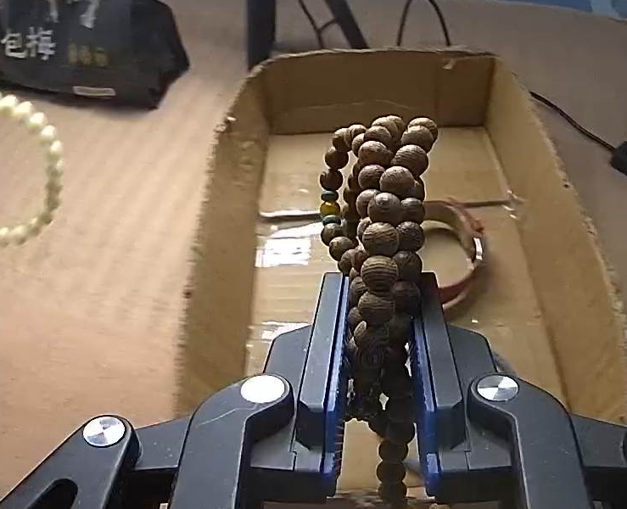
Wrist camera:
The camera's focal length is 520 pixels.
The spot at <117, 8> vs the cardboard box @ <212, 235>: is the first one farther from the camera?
yes
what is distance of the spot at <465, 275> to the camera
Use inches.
10.1
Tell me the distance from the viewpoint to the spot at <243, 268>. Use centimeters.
28.1
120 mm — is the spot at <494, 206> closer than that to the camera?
no
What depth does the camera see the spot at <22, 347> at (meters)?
0.279
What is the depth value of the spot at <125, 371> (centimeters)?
26.7
